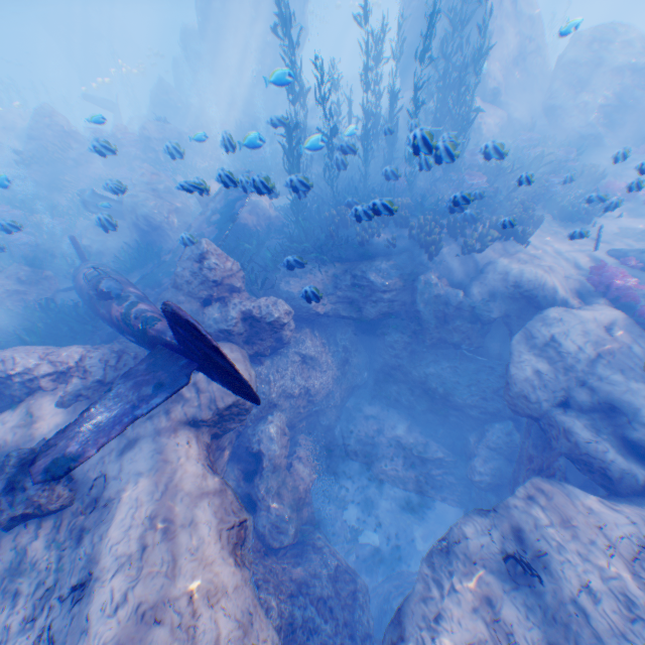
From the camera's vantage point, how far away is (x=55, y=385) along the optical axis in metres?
7.26

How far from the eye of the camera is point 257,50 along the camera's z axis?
26062 millimetres

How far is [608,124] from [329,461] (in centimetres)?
2211

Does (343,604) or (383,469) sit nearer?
(343,604)

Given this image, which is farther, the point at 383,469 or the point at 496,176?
the point at 496,176

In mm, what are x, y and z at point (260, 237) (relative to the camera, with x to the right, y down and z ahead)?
(-2569, -3530, 13367)

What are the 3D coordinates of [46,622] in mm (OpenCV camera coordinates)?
(-3713, 4038, 4344)

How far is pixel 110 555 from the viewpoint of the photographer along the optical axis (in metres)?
4.48

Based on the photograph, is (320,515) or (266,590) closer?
(266,590)

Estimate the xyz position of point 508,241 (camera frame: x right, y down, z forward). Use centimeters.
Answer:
(634, -277, 1099)

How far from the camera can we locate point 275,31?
11.6 meters

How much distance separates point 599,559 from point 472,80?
21.4 meters

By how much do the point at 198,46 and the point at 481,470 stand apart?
39.4m

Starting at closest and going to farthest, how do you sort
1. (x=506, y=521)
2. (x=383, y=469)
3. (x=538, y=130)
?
(x=506, y=521) < (x=383, y=469) < (x=538, y=130)

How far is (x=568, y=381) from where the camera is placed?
7750mm

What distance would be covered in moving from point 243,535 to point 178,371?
2952 millimetres

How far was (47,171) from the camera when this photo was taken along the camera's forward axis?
18.7 m

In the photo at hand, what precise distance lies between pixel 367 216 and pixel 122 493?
7162 mm

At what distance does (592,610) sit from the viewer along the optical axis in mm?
4883

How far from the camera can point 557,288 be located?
9172 mm

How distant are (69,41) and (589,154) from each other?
66.2m

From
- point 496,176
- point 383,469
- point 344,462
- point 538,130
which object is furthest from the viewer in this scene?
point 538,130

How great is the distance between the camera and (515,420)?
10.3 metres
